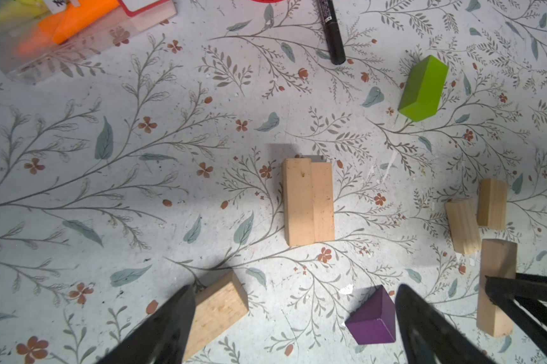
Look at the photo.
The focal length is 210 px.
**The wood block at (459, 209) would vanish from the frame earliest under a pan in which direction, left or right?**
left

**If the hand sits mid-frame, which side of it, left or right, has less room to spare because of the wood block at (459, 209)?**
right

**Is the lime-green block at (419, 101) closest to the right or left edge of the photo?**
right

